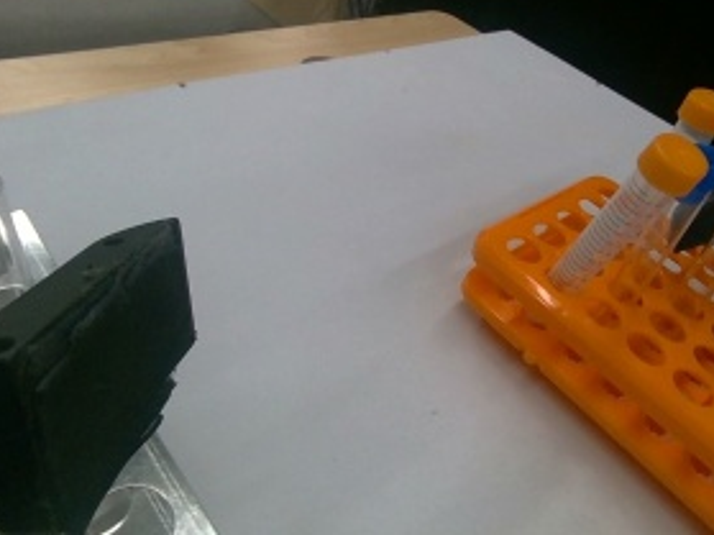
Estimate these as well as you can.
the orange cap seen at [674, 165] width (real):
19 mm
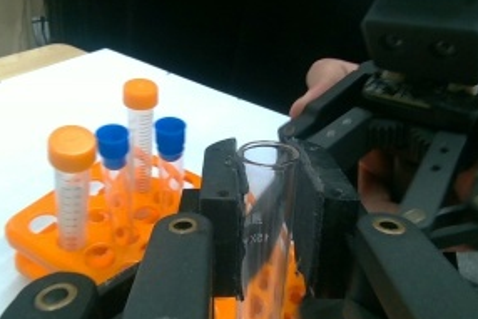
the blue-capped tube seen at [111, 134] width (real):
14 mm
